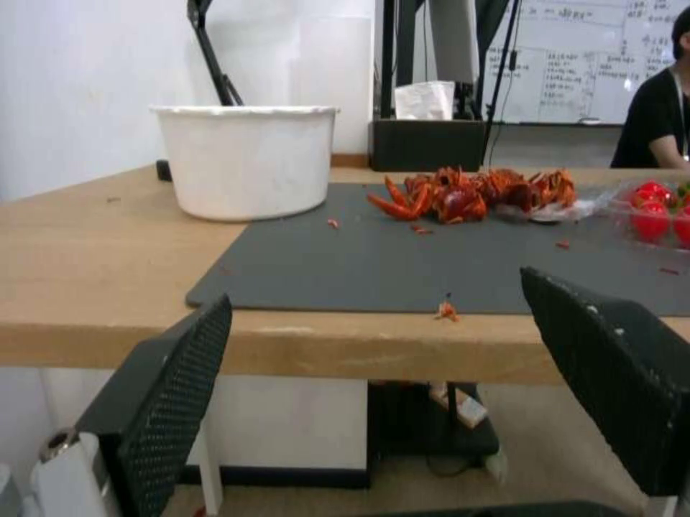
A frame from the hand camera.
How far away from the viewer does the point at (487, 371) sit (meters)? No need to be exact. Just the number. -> 0.21
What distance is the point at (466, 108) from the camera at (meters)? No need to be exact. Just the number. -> 2.02
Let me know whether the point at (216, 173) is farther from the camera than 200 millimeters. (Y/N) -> Y
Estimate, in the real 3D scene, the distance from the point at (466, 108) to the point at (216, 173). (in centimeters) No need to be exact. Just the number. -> 194
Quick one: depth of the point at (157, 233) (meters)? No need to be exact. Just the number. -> 0.38
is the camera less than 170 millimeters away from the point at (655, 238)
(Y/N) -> N
